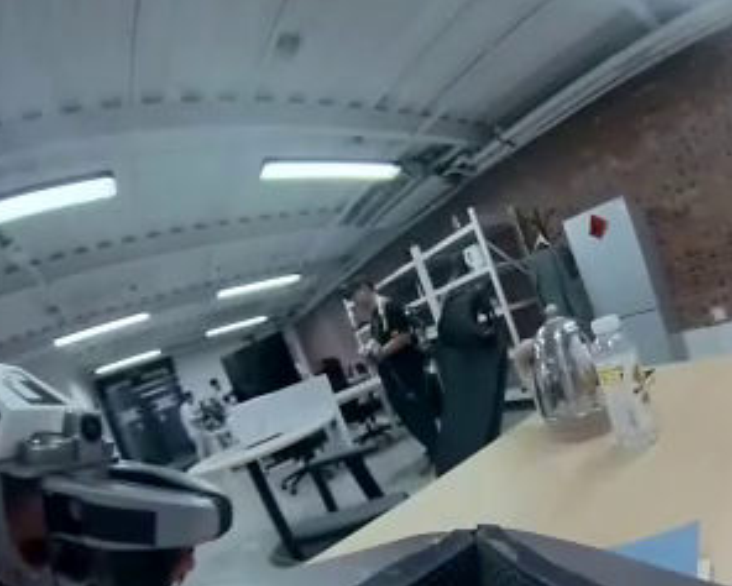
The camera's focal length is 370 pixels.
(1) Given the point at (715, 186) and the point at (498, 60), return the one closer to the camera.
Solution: The point at (715, 186).
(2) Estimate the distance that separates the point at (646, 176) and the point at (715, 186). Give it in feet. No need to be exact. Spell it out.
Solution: Two feet.
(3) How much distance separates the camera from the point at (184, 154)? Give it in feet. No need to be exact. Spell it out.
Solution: Nine feet.
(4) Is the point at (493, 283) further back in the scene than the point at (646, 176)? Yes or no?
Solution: Yes.
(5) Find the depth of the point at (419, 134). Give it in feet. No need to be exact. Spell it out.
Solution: Eleven feet.
